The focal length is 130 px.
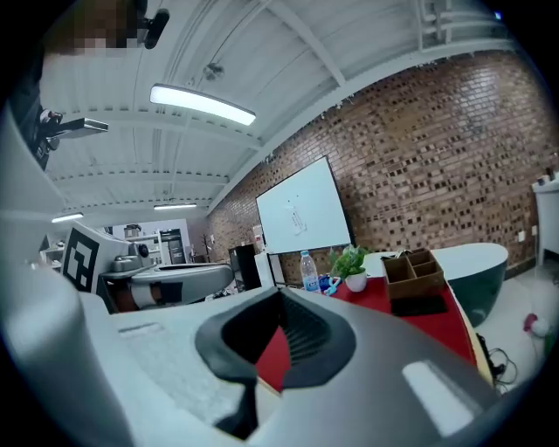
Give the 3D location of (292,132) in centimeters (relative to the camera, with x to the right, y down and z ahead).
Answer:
(17.5, -141.0, 180.4)

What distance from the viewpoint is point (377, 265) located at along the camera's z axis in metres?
0.876

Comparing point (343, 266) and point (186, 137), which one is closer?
point (343, 266)

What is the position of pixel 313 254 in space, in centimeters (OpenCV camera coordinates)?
(45.0, 43.9, 178.5)

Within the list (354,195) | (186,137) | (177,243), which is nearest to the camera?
(354,195)

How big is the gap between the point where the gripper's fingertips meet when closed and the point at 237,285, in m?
2.978

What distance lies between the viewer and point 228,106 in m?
1.132

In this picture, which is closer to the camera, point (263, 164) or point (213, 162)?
point (263, 164)

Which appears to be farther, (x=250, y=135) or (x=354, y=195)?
(x=250, y=135)

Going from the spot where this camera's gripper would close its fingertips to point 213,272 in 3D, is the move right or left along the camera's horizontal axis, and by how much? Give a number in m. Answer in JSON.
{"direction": "left", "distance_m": 0.064}

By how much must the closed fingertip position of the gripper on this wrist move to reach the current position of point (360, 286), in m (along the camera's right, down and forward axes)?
(0.336, 0.212, 0.362)

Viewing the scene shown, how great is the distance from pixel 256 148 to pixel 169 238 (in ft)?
15.481

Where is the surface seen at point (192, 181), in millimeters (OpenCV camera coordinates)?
(-2138, -1018, 2770)

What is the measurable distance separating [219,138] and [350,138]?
1.932 m

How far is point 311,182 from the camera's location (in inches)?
53.28

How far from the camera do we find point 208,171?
2.894 m

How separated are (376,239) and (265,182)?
1926 millimetres

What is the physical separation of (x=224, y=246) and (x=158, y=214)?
267.8 centimetres

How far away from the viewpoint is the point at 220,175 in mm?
3225

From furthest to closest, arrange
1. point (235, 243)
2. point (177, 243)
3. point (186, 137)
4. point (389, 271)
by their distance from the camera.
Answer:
point (177, 243)
point (235, 243)
point (186, 137)
point (389, 271)

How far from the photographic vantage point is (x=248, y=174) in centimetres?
266.4

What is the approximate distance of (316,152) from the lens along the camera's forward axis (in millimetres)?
1586

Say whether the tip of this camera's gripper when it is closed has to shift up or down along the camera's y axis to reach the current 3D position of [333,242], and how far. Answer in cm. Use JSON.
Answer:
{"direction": "down", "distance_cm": 13.7}

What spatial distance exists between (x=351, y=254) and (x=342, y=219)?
0.736 m

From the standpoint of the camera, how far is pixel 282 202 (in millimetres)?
1654

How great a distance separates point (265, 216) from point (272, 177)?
2.406 ft

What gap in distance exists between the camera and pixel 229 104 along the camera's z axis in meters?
1.111
